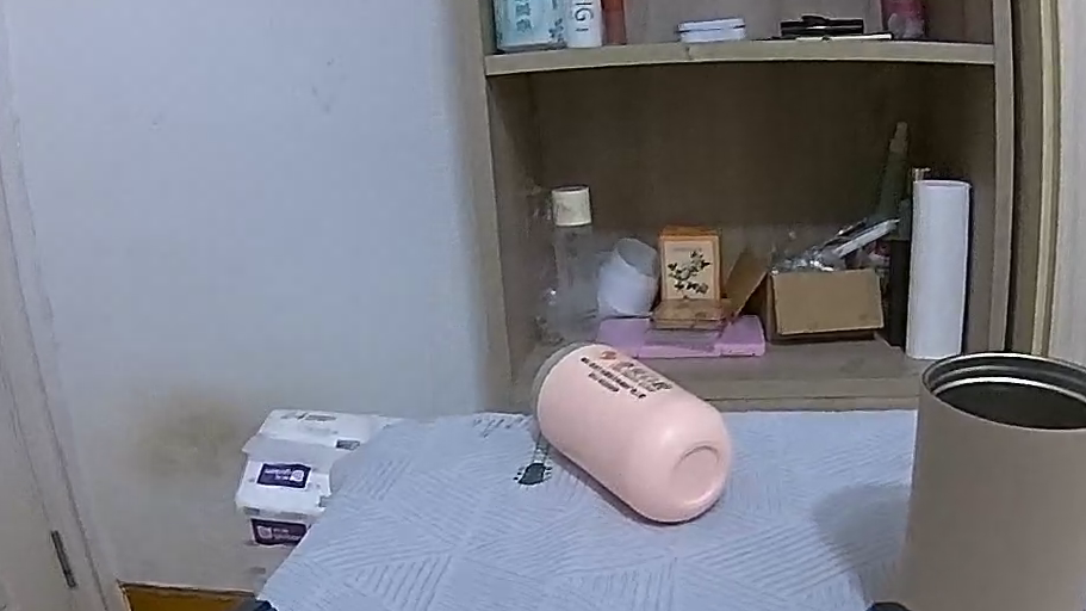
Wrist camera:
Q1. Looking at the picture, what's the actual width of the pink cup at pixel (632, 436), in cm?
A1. 6.2 cm

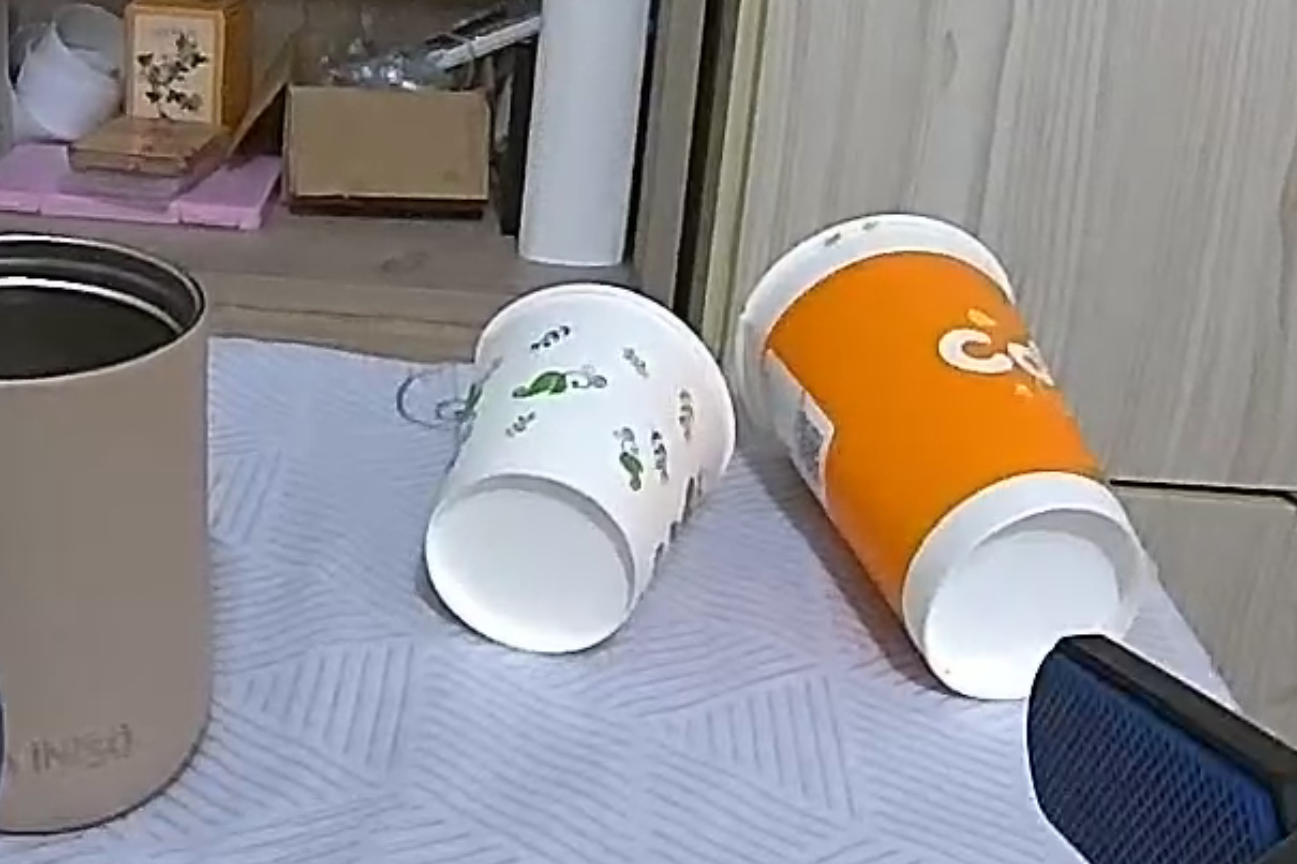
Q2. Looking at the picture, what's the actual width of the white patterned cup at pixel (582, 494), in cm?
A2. 6.1 cm

